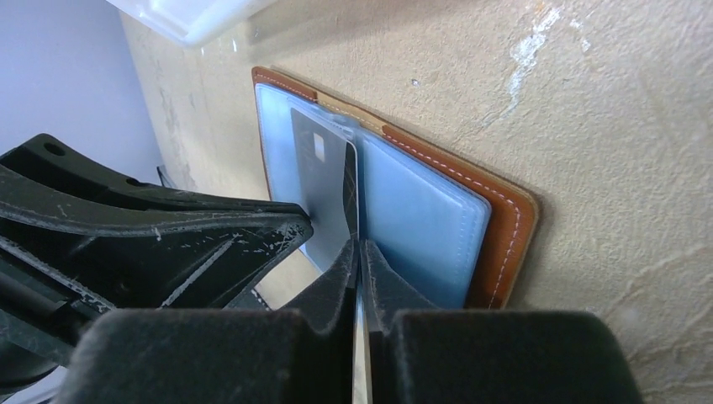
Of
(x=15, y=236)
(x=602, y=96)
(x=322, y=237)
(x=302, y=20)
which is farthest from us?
(x=322, y=237)

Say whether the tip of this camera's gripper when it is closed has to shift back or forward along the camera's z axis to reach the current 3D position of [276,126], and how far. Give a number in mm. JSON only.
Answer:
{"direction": "forward", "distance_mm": 29}

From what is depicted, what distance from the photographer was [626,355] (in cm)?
8.4

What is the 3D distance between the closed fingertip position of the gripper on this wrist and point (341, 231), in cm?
1.2

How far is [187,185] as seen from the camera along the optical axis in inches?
20.11

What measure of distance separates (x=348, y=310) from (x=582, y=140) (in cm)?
6.3

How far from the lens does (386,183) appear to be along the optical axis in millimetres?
123

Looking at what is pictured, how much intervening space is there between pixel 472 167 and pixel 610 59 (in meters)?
0.040

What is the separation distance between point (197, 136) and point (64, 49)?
38.7cm

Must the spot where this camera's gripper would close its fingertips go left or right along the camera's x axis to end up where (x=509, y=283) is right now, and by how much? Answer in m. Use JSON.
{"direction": "right", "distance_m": 0.041}

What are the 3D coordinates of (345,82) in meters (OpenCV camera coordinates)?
(-0.007, -0.048, 0.140)

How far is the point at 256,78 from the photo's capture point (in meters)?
0.199

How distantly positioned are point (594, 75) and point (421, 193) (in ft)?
0.171

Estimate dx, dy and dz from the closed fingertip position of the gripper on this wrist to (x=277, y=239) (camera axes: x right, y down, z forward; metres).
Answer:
(-0.038, -0.001, 0.019)

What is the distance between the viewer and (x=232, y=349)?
0.104ft

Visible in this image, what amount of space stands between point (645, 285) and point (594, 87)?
4.3 cm

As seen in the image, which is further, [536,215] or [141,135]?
[141,135]

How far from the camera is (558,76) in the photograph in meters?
0.078

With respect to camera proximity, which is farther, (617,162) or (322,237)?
(322,237)

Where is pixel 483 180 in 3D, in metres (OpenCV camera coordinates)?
(0.032, -0.007, 0.097)

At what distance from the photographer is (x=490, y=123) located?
0.310 ft

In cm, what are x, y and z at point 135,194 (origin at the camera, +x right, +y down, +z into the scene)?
(-10.0, -0.6, 15.9)

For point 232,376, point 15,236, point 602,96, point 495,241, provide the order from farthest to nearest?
point 15,236, point 495,241, point 602,96, point 232,376

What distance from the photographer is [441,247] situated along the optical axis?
10.9 cm

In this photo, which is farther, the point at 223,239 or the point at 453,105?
the point at 223,239

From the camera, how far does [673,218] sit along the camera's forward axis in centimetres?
6.9
